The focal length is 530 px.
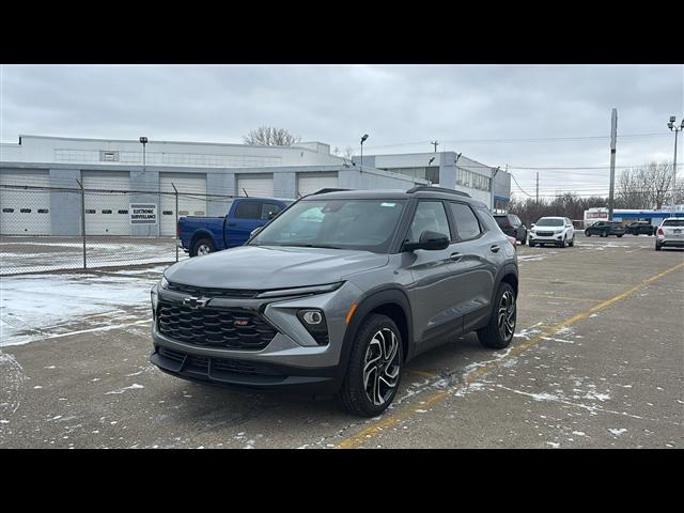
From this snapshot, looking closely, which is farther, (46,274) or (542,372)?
(46,274)

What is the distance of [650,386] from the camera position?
195 inches

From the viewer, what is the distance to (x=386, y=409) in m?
4.18

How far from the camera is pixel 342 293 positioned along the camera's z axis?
12.2 feet

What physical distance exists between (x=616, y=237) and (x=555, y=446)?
160 feet

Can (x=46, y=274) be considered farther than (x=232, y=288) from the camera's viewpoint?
Yes

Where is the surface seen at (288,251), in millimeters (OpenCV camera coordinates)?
(-451, -40, 4469)

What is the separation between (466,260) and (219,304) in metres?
2.74

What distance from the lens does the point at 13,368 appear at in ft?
17.5

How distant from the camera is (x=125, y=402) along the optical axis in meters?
4.38

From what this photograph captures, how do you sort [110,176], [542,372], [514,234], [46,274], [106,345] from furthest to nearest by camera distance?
[110,176] → [514,234] → [46,274] → [106,345] → [542,372]

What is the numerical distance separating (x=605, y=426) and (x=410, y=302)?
168cm

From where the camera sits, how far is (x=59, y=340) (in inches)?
256

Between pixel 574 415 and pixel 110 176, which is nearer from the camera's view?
pixel 574 415

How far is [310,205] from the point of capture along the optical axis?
17.7 ft

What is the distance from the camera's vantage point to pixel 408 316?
4.36m

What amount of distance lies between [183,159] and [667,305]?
47.3 m

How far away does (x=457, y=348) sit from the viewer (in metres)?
6.24

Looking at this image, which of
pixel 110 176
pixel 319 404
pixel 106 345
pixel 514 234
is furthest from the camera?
pixel 110 176

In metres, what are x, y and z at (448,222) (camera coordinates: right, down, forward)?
(1.09, -0.34, 5.47)

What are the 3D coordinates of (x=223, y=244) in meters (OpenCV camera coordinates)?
(-3.20, -0.33, 14.47)

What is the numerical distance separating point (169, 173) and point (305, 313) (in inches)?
1457

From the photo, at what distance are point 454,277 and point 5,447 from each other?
380 centimetres
